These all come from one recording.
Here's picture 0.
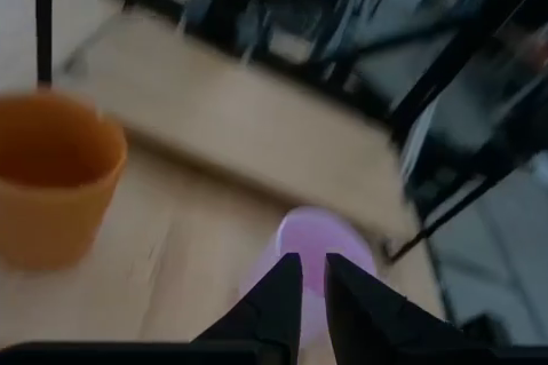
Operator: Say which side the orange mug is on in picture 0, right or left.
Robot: left
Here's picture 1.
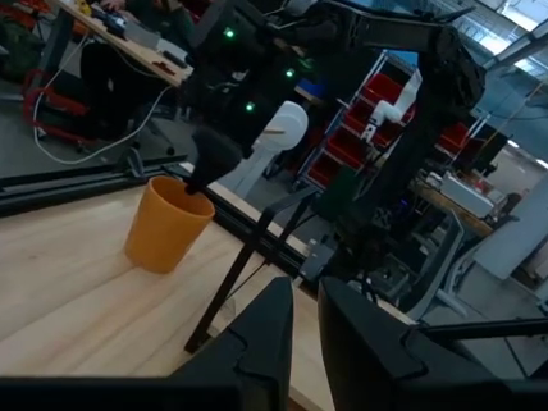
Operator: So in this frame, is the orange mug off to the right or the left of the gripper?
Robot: left
